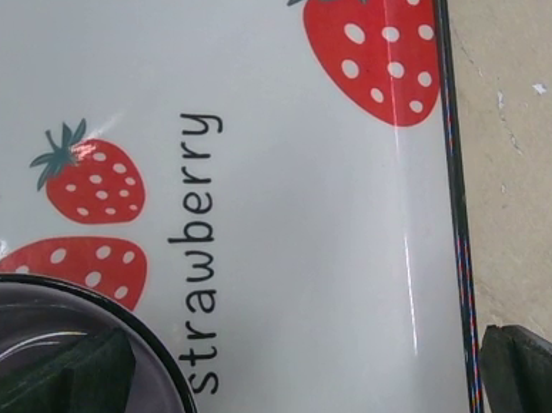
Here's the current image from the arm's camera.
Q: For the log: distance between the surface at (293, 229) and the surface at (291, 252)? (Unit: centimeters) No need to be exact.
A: 1 cm
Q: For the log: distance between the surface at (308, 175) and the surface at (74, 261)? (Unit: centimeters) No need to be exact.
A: 9 cm
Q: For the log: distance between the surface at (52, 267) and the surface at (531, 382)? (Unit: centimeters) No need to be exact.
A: 17 cm
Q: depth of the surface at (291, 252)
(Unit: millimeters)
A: 239 mm
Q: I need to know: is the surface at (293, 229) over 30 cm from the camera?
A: No
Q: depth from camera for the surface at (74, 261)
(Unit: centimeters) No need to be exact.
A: 23 cm
